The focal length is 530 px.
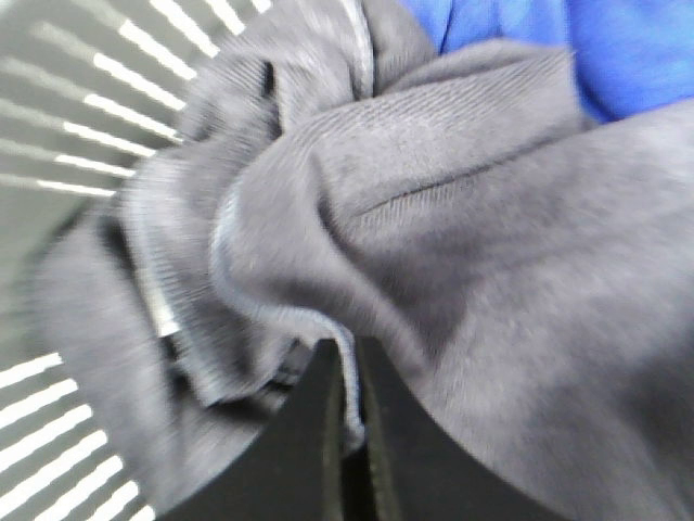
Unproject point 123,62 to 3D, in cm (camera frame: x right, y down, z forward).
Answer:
(-5.6, -4.4, 13.7)

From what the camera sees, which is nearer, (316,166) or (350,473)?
(350,473)

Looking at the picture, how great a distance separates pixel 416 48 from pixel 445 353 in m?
0.103

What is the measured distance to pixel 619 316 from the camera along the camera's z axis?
0.602 ft

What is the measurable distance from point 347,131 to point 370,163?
0.039 feet

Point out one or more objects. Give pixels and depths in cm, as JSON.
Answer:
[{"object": "basket", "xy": [77, 99], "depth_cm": 13.6}, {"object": "blue cloth", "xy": [607, 43], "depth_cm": 17.5}, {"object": "towel", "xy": [454, 250], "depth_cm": 17.8}]

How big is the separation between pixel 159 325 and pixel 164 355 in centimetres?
1.0

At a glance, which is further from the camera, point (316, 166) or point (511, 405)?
point (511, 405)

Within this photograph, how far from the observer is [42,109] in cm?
13.0

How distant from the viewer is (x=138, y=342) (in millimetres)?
178

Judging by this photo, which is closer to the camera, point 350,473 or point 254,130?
point 350,473

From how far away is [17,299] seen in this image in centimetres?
17.5

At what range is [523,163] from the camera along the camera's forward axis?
0.537 ft

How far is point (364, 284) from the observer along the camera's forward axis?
0.552 feet

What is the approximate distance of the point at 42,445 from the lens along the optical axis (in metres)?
0.163

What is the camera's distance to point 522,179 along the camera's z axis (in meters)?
0.165

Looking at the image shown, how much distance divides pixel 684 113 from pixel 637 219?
0.034 metres

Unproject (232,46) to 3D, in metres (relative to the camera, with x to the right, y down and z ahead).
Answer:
(-0.032, -0.055, 0.155)
